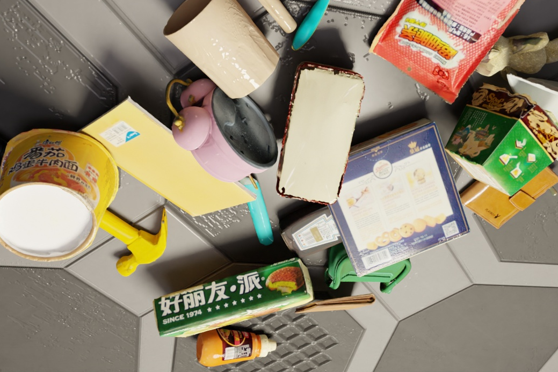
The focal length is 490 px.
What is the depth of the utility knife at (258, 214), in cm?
75.6
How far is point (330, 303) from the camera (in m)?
0.855
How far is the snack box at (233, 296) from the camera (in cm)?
79.9
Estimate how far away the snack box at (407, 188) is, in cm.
71.4
